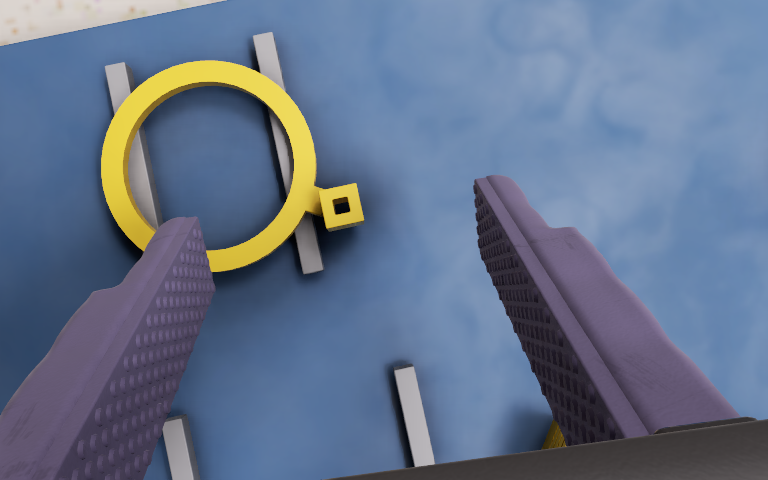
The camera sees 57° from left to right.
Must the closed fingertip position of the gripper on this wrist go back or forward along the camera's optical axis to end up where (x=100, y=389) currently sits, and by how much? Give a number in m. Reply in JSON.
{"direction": "back", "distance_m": 0.086}

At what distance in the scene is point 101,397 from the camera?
0.399ft

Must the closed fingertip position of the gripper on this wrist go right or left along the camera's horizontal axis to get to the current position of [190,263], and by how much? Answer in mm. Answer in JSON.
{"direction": "left", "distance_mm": 38}

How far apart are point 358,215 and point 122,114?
0.320ft

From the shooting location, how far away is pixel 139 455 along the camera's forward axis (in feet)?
0.443

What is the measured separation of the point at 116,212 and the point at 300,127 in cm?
7.6

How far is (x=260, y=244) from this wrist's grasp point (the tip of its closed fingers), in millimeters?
67

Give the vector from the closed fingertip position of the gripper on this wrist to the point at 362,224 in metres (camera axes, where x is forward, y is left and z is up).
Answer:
(0.064, -0.004, 0.004)

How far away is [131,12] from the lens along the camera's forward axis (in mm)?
296

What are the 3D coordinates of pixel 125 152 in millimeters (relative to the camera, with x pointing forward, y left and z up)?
(268, 97, 33)

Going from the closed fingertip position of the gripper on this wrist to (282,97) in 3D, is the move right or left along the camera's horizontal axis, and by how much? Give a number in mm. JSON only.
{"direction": "left", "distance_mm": 26}

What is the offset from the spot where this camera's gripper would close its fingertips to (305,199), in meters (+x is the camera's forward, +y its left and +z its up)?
(0.059, 0.017, 0.014)

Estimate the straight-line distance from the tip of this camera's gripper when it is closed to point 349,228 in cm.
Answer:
7.4

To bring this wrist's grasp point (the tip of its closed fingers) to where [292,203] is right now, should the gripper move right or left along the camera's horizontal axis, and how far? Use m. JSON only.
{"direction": "left", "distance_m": 0.022}

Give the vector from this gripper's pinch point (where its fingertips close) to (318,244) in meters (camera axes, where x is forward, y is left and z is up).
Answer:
(0.067, 0.013, -0.003)

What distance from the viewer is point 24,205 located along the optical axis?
279 mm

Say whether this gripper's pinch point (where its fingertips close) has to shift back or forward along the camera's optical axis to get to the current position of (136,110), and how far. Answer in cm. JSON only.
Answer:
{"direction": "forward", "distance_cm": 5.9}

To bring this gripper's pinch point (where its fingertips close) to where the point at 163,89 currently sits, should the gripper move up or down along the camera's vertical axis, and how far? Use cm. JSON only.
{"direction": "up", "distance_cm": 5.5}

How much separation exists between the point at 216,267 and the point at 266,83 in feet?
0.236

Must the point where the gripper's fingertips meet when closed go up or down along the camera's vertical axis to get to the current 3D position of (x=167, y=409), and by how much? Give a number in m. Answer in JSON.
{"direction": "down", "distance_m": 0.038}
